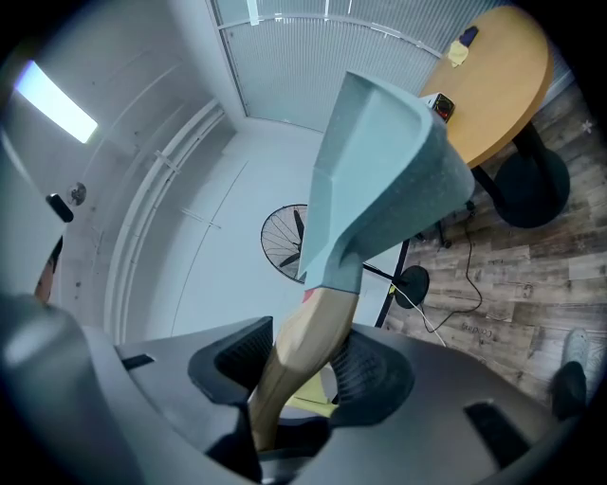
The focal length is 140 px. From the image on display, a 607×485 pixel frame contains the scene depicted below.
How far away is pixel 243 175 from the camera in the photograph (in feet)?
4.809

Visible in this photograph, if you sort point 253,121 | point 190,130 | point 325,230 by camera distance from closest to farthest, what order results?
point 325,230
point 190,130
point 253,121

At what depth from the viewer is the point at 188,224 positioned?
1343mm

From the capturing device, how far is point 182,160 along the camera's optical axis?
1139mm

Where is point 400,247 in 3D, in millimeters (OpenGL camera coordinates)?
(1078, -38, -1408)

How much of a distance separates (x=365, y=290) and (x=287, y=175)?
1.431 m

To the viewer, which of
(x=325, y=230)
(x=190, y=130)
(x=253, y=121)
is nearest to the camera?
(x=325, y=230)

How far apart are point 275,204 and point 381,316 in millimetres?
1566

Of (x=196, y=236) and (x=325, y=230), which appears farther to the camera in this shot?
(x=196, y=236)

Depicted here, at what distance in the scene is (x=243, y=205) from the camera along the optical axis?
1.404m

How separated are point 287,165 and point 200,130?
1.129 meters

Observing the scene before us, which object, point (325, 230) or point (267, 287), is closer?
point (325, 230)

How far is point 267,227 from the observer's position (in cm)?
103.8

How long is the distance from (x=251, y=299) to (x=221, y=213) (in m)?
0.936

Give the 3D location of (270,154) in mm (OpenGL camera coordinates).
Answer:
(-379, 1052, -1505)

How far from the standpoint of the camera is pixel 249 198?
1.418 metres

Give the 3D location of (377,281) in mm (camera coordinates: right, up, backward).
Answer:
(733, -373, -1309)

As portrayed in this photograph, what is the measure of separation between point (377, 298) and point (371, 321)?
239 mm

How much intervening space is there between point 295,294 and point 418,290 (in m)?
1.065

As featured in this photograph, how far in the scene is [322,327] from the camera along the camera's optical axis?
0.072 meters

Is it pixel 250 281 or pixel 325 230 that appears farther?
pixel 250 281

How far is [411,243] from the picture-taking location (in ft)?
4.352

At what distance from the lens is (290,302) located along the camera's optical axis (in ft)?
4.124
